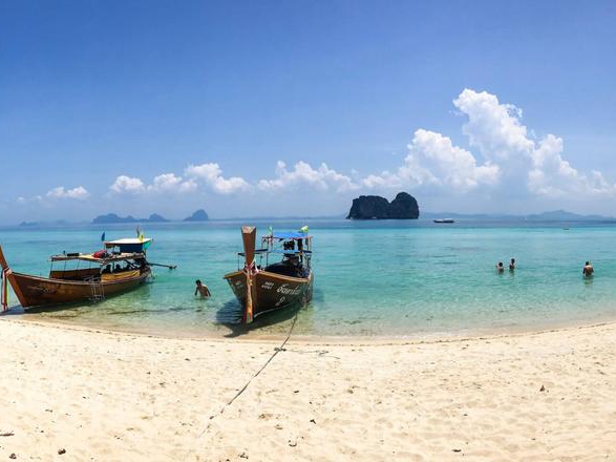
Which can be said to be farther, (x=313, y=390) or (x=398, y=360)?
(x=398, y=360)

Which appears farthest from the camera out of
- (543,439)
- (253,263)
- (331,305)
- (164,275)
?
(164,275)

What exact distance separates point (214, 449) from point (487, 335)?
11362mm

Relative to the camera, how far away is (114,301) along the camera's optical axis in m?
23.5

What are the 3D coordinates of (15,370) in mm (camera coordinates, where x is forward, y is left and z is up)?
(9104, 5915, -2817)

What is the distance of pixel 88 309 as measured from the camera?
21.6 meters

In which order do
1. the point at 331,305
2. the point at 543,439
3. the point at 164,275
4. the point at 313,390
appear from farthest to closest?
the point at 164,275
the point at 331,305
the point at 313,390
the point at 543,439

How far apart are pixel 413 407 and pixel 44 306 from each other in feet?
66.7

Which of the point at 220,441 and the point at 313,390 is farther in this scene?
the point at 313,390

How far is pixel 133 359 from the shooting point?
11.1m

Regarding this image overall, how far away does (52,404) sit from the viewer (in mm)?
7408

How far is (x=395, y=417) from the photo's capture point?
24.7ft

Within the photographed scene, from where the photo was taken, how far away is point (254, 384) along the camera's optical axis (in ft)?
30.9

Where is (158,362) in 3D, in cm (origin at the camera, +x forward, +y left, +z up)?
(1092, 364, -323)

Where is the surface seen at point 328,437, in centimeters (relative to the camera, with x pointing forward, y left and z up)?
(685, -33, -320)

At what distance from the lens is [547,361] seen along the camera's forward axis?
33.8ft

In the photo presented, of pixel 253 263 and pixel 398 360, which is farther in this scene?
pixel 253 263

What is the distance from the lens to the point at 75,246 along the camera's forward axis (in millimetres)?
80076

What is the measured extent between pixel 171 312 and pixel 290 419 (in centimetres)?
1418

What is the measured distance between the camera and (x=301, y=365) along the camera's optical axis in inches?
433

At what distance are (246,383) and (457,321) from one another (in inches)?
415

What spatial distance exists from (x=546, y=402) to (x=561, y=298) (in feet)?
52.1

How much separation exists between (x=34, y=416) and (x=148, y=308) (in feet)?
50.1
